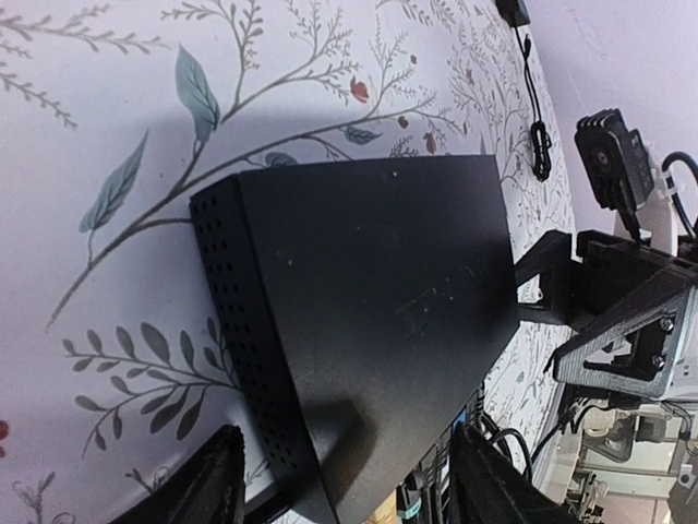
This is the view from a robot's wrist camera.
Prompt: Depth estimate for the point at (360, 295), please. [inches]
Response: Approximately 3.8 inches.

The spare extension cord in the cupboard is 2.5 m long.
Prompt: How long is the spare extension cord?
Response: 2.5 m

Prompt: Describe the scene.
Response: A black box-shaped object with rows of small holes along one side sits on a pale surface printed with leafy branches and small red details. A robotic gripper is visible at the right, with more black gripper parts along the bottom edge. Dark cables and other small items are in the background.

Prompt: what is distance of the surface at (146, 465) to the camera
[inches]
Response: The depth is 3.0 inches.

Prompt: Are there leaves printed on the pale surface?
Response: Yes, the surface is decorated with leafy branches.

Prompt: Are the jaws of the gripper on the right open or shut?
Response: Open

